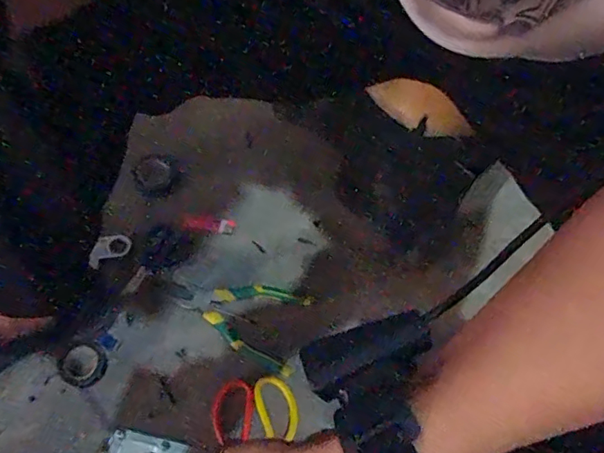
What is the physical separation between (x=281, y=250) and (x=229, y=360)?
0.182 metres

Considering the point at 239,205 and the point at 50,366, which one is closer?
the point at 50,366

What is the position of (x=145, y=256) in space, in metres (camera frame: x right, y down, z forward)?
(-0.229, 0.044, 0.725)

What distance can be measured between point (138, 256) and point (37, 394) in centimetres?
22.4

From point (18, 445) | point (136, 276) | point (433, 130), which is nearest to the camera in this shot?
point (433, 130)

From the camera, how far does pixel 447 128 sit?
51.3cm

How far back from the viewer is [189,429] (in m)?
0.610

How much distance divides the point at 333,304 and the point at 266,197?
0.681ft

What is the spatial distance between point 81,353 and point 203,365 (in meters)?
0.162

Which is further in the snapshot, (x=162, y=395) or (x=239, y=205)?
(x=239, y=205)

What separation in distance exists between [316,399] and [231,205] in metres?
0.321

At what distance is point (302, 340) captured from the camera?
2.178 ft

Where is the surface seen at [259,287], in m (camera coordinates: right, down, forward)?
(-0.060, 0.086, 0.693)

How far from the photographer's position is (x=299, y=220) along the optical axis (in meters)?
0.766

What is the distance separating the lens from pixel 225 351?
2.175 ft

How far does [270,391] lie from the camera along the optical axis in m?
0.634

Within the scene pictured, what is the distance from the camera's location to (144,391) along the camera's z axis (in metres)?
0.639

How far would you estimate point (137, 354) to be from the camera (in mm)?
663

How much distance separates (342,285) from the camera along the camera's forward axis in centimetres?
69.0

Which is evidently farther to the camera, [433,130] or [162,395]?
[162,395]

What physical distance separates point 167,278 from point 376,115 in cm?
38.0

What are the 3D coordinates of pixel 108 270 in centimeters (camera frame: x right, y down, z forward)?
(-27.8, 6.4, 70.8)

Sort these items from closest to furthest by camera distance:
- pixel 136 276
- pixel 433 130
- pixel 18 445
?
pixel 433 130 → pixel 18 445 → pixel 136 276
